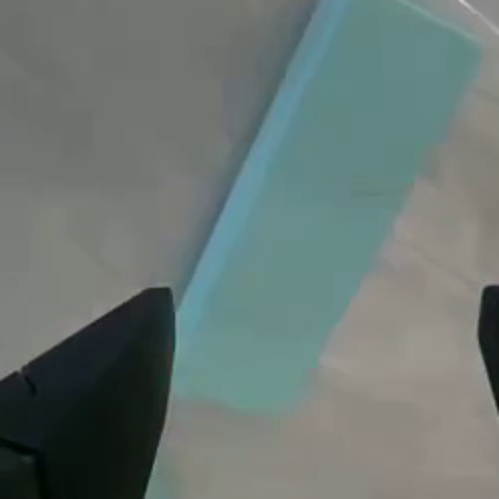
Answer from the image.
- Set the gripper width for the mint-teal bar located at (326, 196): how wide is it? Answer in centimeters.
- Approx. 3.7 cm
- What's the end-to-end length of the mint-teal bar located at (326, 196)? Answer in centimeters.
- Approx. 10.5 cm
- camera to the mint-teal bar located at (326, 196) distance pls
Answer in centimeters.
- Approx. 14.5 cm
